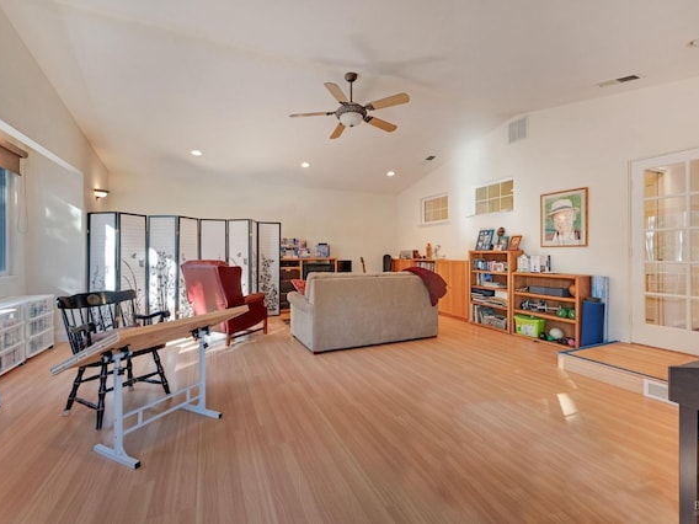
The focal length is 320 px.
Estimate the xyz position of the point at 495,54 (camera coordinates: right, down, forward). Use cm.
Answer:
(146, -209, 324)

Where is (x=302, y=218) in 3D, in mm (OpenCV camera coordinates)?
(-1122, -1021, 7403)

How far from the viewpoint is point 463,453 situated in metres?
1.95

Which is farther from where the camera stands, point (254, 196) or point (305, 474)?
point (254, 196)

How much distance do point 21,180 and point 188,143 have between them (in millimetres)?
2120

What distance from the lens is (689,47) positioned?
113 inches

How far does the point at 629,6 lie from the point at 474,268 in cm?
378

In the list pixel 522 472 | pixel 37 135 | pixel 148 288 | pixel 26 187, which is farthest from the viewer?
pixel 148 288

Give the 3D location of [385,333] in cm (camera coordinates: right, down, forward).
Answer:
(48, 96, 425)

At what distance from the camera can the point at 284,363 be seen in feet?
11.6

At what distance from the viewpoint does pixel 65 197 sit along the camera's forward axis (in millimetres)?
4369

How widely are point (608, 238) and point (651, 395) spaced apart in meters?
2.10

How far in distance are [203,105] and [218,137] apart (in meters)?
0.81

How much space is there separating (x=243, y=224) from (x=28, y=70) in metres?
3.36

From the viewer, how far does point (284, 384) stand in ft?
9.72

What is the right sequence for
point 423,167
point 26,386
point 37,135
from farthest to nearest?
point 423,167
point 37,135
point 26,386

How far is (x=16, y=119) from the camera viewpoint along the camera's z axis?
304 cm

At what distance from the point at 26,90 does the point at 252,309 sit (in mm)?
3396

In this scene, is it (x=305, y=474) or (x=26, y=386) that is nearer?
(x=305, y=474)

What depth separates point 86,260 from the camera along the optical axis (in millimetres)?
4652

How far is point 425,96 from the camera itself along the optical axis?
433 centimetres

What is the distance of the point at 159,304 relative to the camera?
539cm
